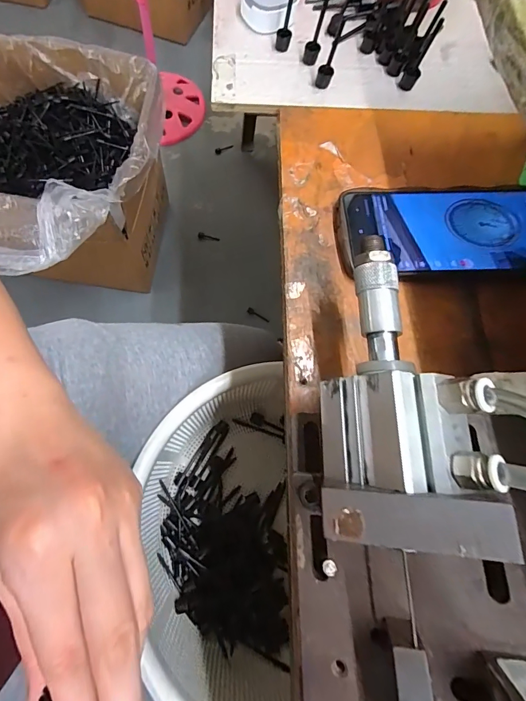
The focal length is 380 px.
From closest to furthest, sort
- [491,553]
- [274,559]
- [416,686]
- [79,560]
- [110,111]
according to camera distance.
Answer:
[79,560], [491,553], [416,686], [274,559], [110,111]

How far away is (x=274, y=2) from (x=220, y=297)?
2.459ft

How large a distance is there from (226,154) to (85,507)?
1.197 m

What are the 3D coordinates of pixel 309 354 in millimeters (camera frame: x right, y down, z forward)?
(30, -1, 286)

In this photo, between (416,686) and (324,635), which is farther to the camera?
(324,635)

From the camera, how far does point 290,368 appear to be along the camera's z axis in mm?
284

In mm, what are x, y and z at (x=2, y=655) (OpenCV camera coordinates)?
(-197, 221, 297)

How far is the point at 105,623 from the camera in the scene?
0.483 feet

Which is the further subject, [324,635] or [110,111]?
[110,111]

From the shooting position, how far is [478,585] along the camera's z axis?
230 millimetres

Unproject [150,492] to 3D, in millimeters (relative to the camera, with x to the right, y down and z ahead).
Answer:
(-143, 166, 484)

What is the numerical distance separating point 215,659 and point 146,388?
30.3cm

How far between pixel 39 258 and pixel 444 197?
0.533 metres

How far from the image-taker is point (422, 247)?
0.304 m

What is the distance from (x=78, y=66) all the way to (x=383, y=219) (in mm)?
747

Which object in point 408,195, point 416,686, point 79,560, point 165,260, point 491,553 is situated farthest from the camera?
point 165,260

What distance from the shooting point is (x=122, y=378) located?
0.398 metres

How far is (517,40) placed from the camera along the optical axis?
8.12 inches

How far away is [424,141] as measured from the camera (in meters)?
0.336

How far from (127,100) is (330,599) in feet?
2.746

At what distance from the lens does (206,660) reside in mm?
460

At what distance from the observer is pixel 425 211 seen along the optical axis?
310mm
